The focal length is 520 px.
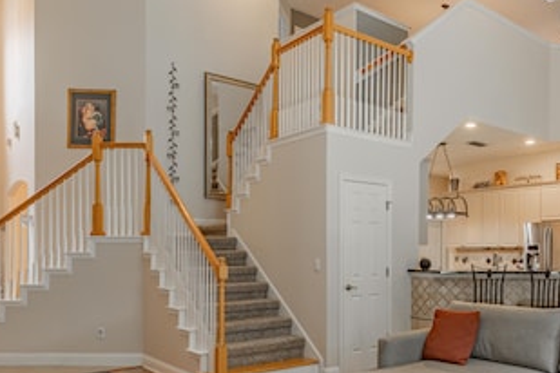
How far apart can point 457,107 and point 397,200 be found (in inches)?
64.7

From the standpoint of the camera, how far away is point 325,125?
5.57m

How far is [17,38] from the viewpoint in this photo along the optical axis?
9.46 meters

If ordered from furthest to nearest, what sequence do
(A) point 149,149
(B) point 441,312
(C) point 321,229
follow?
(A) point 149,149
(C) point 321,229
(B) point 441,312

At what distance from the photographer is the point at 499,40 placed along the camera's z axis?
7.16 metres

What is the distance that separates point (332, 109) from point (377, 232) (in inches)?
56.4

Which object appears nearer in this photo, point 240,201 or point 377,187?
point 377,187

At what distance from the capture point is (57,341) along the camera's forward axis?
6588mm

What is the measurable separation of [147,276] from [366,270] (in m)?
2.53

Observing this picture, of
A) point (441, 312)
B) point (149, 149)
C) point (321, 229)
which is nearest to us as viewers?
point (441, 312)

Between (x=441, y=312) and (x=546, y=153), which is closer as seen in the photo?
(x=441, y=312)

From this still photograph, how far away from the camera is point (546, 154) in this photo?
8.24 m

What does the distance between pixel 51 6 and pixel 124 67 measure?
1305 mm

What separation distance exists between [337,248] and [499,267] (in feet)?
13.9

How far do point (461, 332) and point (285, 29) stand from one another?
710 cm

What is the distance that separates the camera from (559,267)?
6.97 meters

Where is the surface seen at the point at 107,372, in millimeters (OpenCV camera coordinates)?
(-1820, 2057, 6069)

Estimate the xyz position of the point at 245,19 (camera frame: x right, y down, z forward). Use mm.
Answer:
(-416, -2494, 8650)

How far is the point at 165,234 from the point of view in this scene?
6.18 metres

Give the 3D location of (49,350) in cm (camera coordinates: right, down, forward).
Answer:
(-256, 193, 657)

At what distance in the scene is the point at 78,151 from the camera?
8004mm

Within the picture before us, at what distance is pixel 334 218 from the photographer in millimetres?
5513

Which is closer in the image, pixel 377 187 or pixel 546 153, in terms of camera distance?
pixel 377 187
